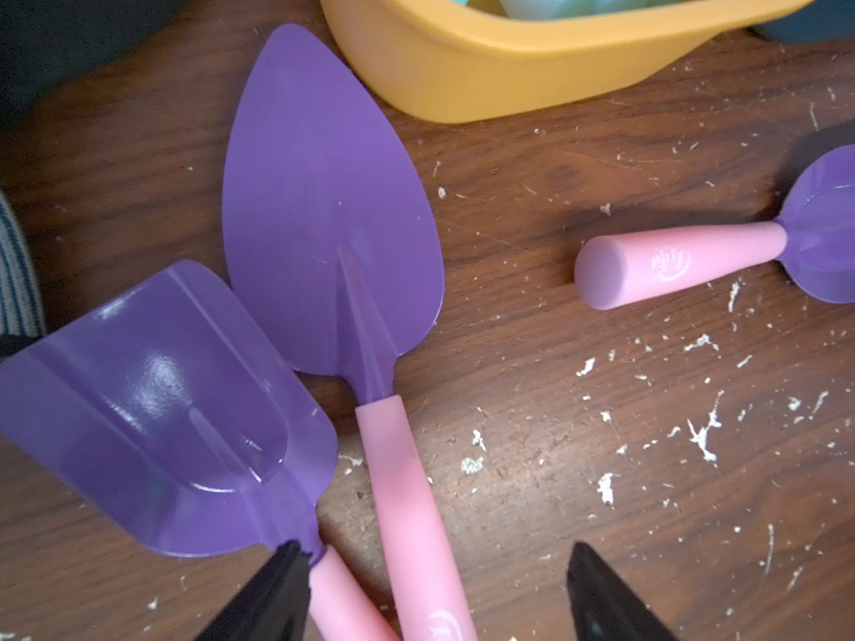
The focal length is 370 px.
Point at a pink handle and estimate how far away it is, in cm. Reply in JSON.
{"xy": [422, 568], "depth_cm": 12.3}
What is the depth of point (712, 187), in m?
0.173
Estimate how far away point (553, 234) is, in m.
0.156
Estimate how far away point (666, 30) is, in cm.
8.7
